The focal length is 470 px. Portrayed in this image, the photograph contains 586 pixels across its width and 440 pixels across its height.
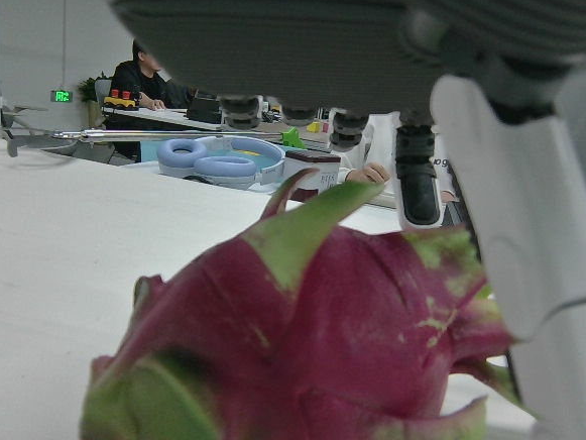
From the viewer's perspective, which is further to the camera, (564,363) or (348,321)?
(348,321)

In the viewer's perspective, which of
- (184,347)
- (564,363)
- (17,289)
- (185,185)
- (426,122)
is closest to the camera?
(564,363)

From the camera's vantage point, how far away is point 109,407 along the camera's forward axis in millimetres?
121

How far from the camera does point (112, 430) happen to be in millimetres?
119

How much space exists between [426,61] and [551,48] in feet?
0.080

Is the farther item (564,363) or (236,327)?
(236,327)

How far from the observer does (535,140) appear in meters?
0.070

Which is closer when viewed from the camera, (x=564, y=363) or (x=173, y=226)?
(x=564, y=363)

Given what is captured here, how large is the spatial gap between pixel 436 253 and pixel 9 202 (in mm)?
453

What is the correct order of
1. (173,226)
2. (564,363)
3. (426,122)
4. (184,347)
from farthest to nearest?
(173,226) > (426,122) > (184,347) > (564,363)

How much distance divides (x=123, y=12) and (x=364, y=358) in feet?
0.324

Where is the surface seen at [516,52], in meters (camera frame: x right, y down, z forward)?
(0.033, -0.024, 0.067)

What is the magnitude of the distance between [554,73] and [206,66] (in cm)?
6.1

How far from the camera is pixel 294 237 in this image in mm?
131

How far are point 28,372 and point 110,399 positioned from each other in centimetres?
12.7

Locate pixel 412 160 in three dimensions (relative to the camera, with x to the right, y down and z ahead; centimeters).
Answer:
(4.8, -2.4, 18.5)

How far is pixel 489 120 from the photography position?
0.072 m

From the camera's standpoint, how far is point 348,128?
165 millimetres

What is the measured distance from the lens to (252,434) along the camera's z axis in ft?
0.377

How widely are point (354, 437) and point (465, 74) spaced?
0.302 feet

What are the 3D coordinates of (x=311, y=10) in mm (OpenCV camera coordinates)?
(3, -35, 78)

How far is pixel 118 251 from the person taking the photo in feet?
1.244

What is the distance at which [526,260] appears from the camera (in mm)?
71
